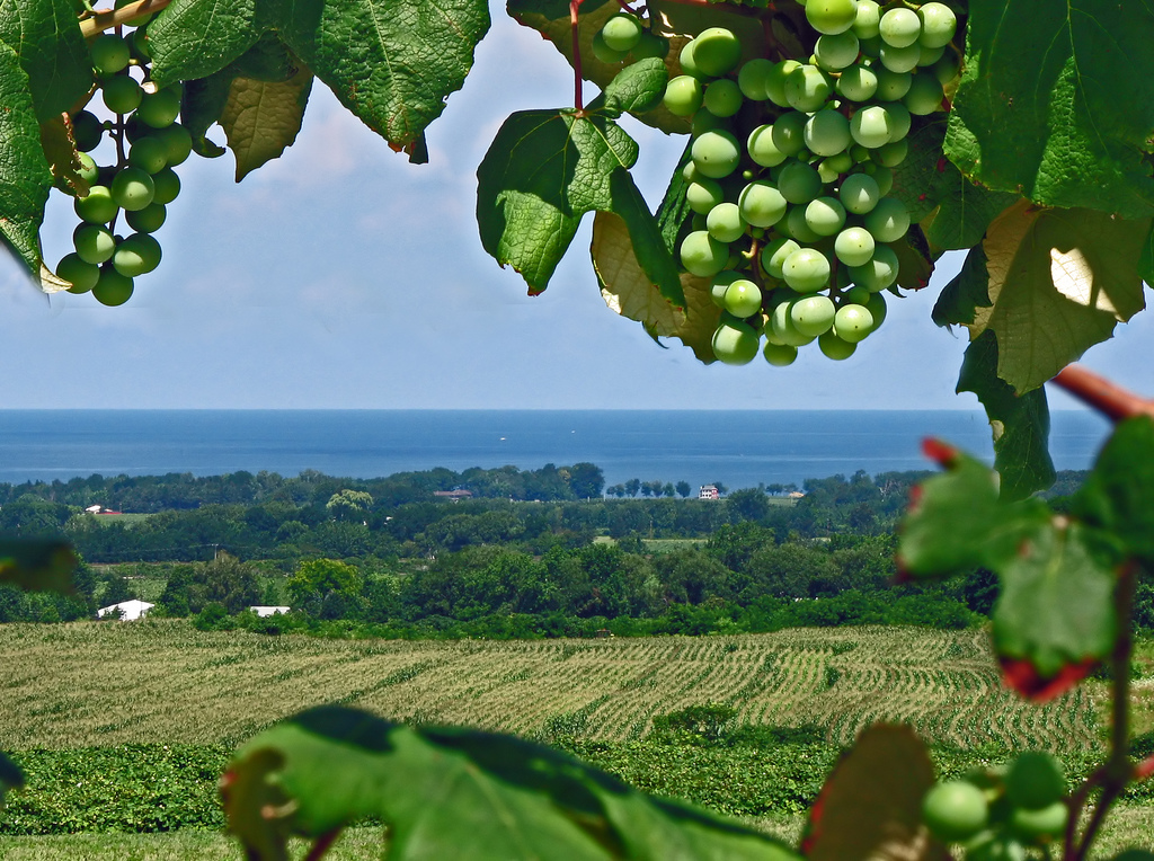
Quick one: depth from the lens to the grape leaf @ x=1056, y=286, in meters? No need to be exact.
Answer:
0.57 m.
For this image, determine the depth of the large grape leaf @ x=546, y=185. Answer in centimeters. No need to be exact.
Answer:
54 cm.
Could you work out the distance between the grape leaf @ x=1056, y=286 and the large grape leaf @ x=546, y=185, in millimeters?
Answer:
176 mm.
